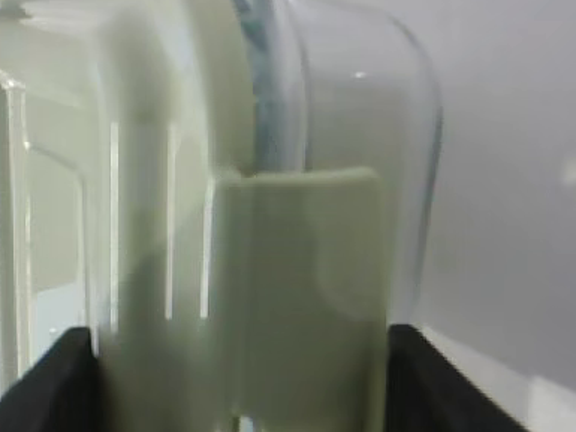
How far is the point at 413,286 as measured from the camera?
136 millimetres

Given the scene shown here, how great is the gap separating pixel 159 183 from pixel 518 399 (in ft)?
0.232

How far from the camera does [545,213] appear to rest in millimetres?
115

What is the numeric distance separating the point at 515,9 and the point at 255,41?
4.8 cm

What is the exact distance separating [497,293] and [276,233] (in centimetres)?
5.2

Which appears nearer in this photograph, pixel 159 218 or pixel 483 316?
pixel 159 218

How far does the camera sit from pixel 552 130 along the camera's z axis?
4.43 inches

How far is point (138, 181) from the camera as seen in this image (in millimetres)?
95

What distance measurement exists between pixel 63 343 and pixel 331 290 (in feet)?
0.146

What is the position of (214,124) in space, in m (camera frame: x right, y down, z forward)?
(-0.009, -0.011, 0.087)

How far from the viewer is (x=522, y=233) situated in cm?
11.9

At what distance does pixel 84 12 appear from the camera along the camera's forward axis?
0.105 m

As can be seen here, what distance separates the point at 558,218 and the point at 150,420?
6.7 centimetres

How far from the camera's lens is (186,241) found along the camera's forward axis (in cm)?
9.2

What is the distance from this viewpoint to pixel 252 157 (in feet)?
0.287

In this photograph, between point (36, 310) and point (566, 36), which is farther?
point (36, 310)

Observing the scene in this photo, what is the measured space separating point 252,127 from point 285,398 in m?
0.035

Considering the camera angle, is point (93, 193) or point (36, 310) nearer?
point (93, 193)

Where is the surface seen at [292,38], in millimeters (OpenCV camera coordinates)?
(1, -22, 91)

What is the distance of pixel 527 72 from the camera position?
0.115 meters

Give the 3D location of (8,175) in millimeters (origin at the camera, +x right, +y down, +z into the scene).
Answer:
(-56, -8, 146)
